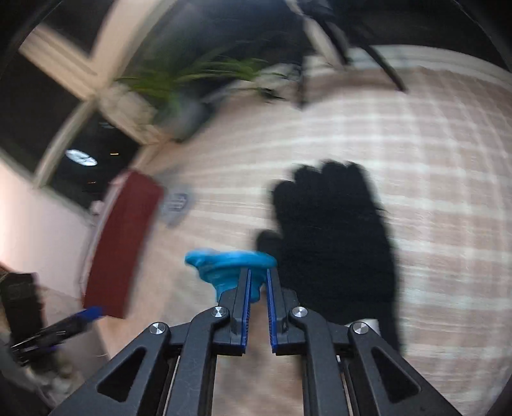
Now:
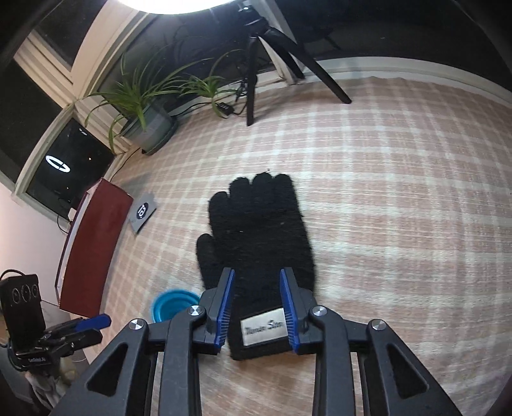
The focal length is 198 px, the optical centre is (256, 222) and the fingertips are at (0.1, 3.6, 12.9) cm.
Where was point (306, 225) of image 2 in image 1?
[385, 221]
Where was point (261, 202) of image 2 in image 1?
[332, 194]
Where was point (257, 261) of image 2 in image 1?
[329, 261]
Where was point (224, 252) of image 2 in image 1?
[292, 251]
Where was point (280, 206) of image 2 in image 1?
[357, 198]
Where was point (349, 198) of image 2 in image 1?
[426, 193]
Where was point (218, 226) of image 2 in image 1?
[287, 220]
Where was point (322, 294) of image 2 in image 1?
[405, 299]
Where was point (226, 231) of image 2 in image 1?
[295, 226]
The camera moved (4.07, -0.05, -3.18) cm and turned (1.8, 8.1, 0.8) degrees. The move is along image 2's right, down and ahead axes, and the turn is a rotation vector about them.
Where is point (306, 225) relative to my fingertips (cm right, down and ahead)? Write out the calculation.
Same point in image 1: (385, 221)
Lens distortion: too large to triangulate
Depth ≈ 19.3 cm
Right of the camera = (x - centre x) · depth / focal length = (306 - 256) · 19.3 / 198 = 4.9 cm
Down from the camera = (y - centre y) · depth / focal length = (225 - 222) · 19.3 / 198 = 0.3 cm
Offset = (right, down, depth) - fingertips = (4.9, 0.3, 19.3) - (0.1, 3.6, 12.9) = (4.8, -3.3, 6.4) cm
Between the fingers? no
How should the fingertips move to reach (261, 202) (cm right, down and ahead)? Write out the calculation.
Same point in image 1: (332, 194)
Lens distortion: too large to triangulate
Depth ≈ 20.3 cm
Right of the camera = (x - centre x) · depth / focal length = (261 - 256) · 20.3 / 198 = 0.5 cm
Down from the camera = (y - centre y) · depth / focal length = (202 - 222) · 20.3 / 198 = -2.1 cm
Offset = (right, down, depth) - fingertips = (0.5, -2.1, 20.3) - (0.1, 3.6, 12.9) = (0.4, -5.7, 7.4) cm
Between the fingers? no
